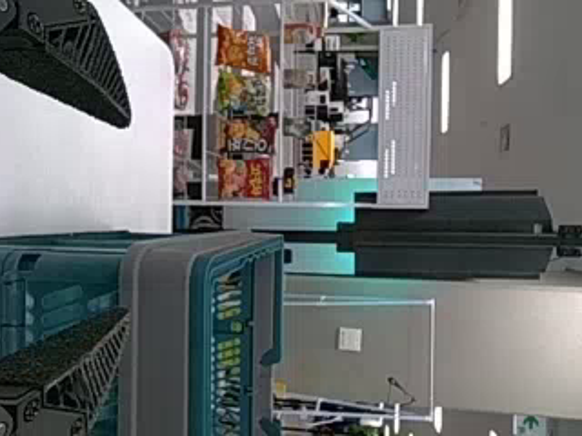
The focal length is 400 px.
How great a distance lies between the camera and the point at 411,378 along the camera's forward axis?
7.201 ft

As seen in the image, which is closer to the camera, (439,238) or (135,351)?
(135,351)

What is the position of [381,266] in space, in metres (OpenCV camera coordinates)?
(0.354, 0.190, 1.562)

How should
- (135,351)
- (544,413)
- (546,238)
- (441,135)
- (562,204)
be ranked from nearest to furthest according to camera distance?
(135,351) → (546,238) → (544,413) → (562,204) → (441,135)

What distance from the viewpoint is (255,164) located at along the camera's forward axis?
1572mm

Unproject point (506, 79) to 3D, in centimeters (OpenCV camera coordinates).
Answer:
(216.6, -140.1, 396.4)

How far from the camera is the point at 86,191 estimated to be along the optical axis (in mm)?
505

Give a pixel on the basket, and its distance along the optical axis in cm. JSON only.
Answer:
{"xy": [157, 335], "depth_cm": 25.3}

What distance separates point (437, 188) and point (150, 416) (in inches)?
81.04

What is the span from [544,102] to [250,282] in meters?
3.591

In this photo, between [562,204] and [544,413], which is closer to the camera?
[544,413]

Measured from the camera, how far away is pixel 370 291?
2.233 m

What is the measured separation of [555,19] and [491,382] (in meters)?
2.890

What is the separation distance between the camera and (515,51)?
382.8cm

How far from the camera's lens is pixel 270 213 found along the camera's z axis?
2290 millimetres

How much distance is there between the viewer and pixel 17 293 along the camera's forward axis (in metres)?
0.270

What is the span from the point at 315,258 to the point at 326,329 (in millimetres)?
411

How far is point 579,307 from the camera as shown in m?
2.063
